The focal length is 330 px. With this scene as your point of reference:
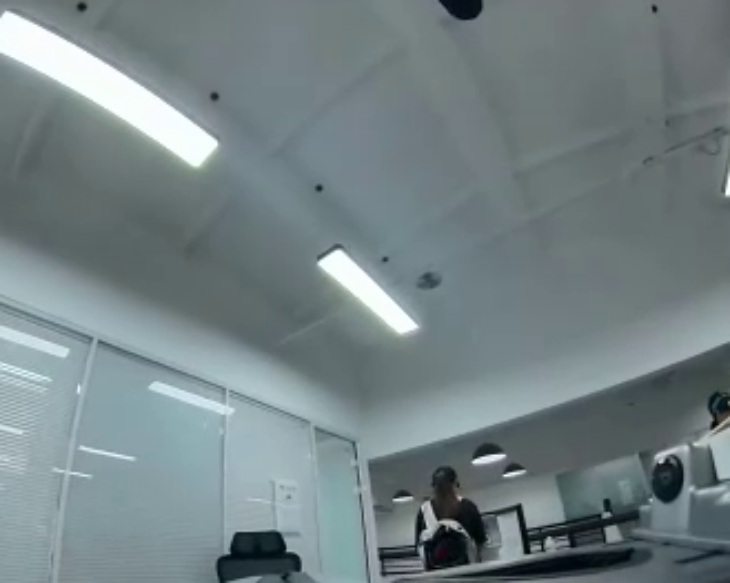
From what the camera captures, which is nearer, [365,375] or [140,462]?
[140,462]

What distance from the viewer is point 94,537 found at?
990 millimetres

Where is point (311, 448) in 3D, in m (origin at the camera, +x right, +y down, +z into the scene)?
(-0.459, 1.471, 2.892)

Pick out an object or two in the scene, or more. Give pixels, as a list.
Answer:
- person [451, 524]

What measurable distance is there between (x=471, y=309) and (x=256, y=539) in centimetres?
330.2

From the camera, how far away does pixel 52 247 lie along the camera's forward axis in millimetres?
1707

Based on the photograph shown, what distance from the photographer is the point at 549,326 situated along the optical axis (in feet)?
11.288

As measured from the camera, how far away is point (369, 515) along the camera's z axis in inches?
123.20

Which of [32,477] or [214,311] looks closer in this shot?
[32,477]

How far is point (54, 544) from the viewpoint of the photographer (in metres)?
0.809

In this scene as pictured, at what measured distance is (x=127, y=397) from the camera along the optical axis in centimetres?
162.7

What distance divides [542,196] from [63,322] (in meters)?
3.991

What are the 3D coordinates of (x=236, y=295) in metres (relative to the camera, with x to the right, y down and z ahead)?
(-1.218, 0.002, 3.116)

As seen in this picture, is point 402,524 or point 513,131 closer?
point 513,131

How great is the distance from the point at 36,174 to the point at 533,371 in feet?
15.237

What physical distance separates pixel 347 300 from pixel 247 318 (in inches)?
41.18

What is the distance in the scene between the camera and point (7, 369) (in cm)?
109.5

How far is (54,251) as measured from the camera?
5.606 ft
